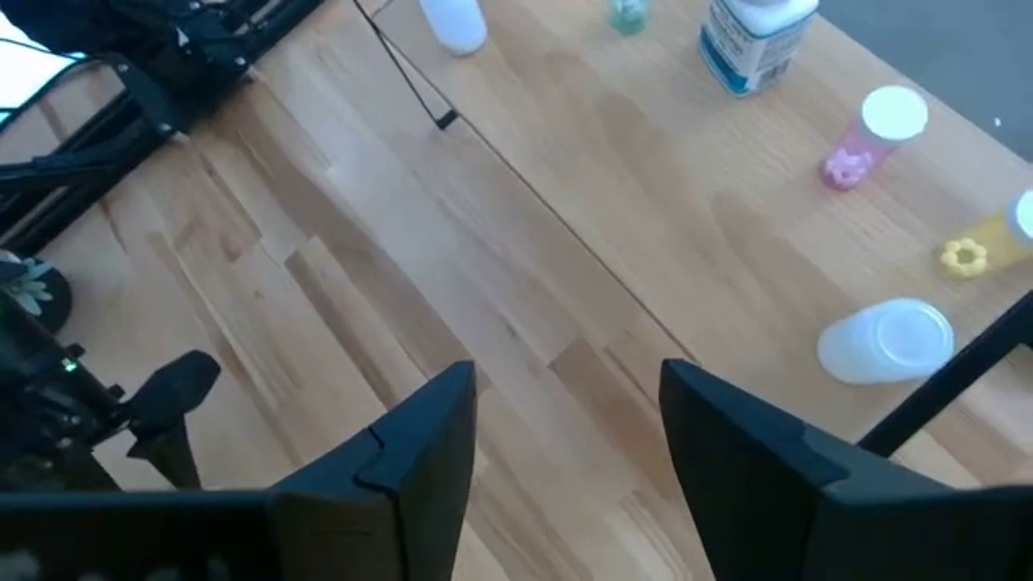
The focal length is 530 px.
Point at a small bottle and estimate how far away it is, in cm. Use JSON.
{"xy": [891, 121], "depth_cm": 22.8}
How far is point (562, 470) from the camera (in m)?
0.423
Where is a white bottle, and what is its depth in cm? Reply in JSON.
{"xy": [754, 29], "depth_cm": 25.7}
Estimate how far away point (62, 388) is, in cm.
32.1
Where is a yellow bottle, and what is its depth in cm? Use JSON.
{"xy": [991, 247], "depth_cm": 24.5}
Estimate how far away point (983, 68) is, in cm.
101.7
